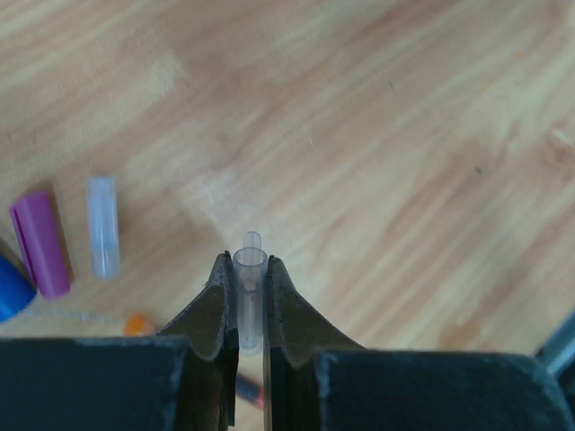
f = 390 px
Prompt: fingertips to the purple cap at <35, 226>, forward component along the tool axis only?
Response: roughly 0.9 centimetres

